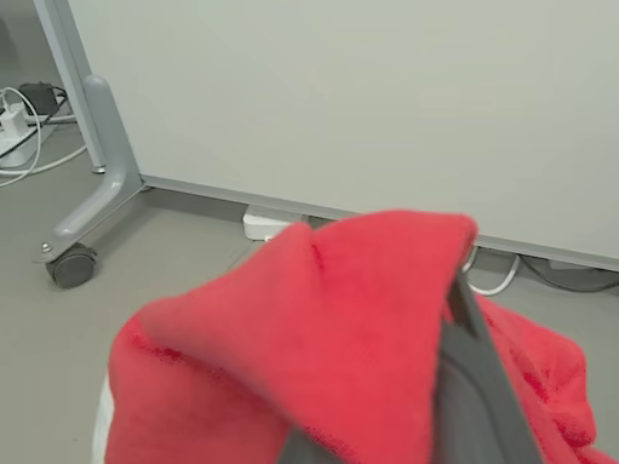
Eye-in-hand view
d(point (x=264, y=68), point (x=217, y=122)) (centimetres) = 13
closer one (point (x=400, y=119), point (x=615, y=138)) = point (x=615, y=138)
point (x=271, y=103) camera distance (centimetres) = 78
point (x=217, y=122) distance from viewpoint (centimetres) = 85
